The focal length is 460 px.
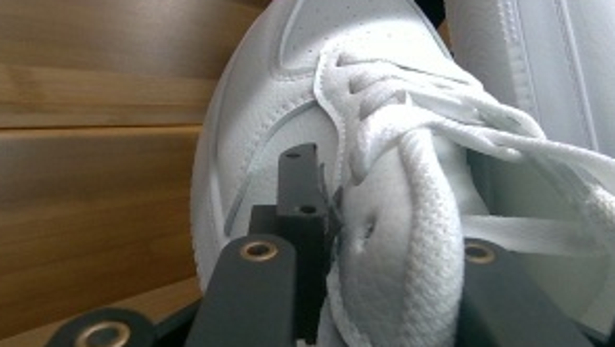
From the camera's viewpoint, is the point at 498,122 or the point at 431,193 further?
the point at 498,122

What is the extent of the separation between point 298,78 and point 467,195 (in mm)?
70

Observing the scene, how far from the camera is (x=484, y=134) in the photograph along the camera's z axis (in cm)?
11.2

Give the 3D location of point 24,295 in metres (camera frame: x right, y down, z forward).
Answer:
(-0.180, 0.078, 0.285)

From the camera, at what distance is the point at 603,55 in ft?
0.64

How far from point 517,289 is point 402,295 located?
0.69 inches

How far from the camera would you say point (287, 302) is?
0.211 feet

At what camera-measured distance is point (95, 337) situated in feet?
0.20

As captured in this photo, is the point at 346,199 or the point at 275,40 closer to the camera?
the point at 346,199

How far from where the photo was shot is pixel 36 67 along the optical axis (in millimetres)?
165

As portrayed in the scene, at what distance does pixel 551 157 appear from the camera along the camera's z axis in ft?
0.34

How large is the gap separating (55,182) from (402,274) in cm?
36.2

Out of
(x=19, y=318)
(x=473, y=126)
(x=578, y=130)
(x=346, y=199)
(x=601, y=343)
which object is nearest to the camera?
(x=601, y=343)

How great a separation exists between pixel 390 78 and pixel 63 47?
133 millimetres

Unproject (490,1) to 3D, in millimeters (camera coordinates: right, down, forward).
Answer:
(78, -73, 194)

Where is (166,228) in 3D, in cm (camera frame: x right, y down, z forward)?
(-12.0, 4.7, 38.5)

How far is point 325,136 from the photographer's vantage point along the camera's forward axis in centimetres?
13.0

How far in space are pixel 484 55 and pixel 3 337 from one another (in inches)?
11.76

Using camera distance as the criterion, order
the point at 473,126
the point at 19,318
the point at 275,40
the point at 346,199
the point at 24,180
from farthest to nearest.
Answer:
the point at 24,180, the point at 19,318, the point at 275,40, the point at 473,126, the point at 346,199

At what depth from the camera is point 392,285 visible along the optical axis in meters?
0.08

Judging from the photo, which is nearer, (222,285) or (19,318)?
(222,285)

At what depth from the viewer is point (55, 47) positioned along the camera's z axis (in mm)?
180

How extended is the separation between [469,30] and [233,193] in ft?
0.42
